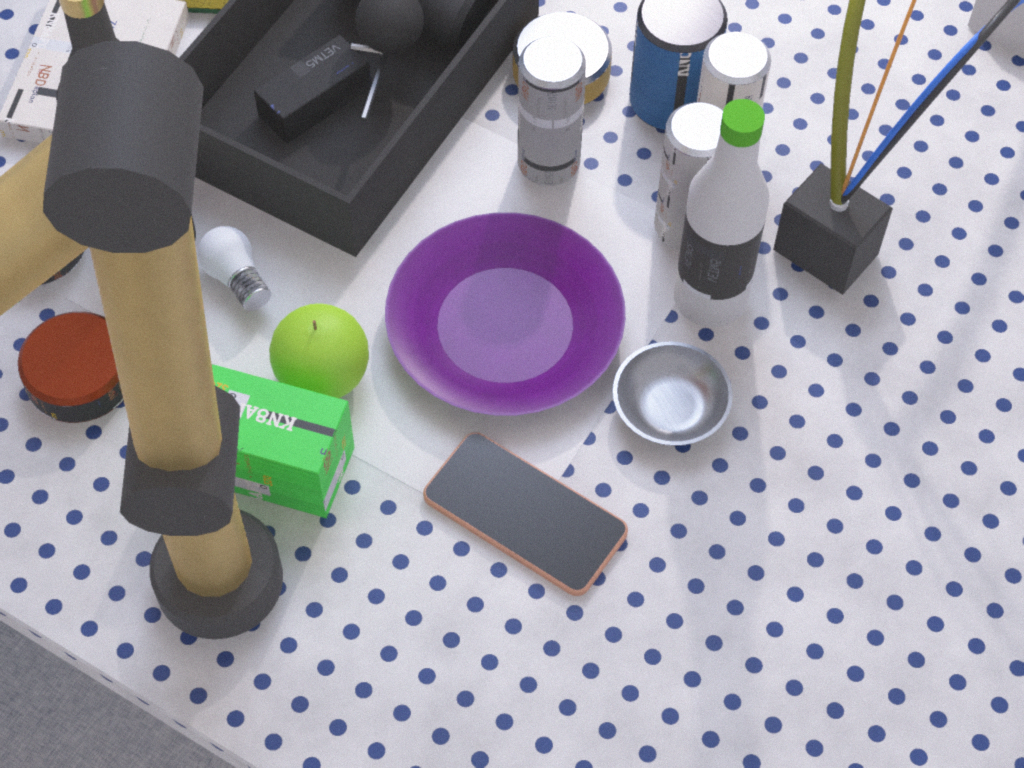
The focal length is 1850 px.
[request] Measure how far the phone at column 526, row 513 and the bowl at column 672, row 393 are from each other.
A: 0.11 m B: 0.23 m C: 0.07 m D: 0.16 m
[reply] D
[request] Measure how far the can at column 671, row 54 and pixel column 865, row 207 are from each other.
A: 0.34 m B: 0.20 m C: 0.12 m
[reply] B
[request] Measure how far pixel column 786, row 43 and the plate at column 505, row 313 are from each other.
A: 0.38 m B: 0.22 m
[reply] A
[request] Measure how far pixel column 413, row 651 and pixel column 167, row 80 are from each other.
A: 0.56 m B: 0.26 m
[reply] A
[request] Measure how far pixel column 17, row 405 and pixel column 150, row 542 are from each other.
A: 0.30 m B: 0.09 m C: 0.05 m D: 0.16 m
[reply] D
